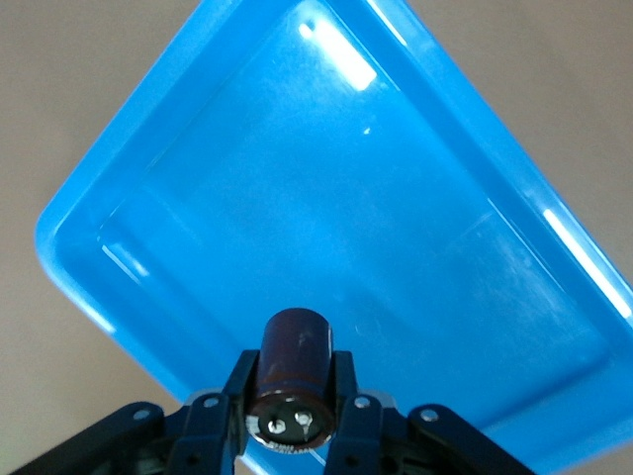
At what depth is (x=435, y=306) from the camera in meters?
0.243

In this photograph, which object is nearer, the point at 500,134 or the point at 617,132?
the point at 500,134

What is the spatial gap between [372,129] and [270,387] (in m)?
0.150

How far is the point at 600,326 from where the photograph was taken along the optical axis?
225mm

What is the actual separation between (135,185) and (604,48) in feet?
0.886

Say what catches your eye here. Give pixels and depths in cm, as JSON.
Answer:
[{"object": "capacitor", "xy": [295, 356], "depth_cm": 13.2}, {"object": "blue tray", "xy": [346, 199], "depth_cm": 22.9}]

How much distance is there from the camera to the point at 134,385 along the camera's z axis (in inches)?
12.08

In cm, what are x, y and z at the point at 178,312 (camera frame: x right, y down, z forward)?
(-10.1, 5.1, 27.5)

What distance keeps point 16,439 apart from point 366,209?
1.267 feet

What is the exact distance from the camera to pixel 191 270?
262mm

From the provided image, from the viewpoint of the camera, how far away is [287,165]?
0.228 metres

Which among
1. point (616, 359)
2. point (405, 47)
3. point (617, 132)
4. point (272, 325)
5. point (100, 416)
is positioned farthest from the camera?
point (100, 416)

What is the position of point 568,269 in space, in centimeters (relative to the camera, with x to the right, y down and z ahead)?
(13.5, 1.5, 20.7)

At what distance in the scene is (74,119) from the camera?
240 millimetres

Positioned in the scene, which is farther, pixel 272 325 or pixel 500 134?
pixel 500 134

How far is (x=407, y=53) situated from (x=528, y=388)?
0.728ft

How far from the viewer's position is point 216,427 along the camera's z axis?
0.101 meters

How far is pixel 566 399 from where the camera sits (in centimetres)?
24.5
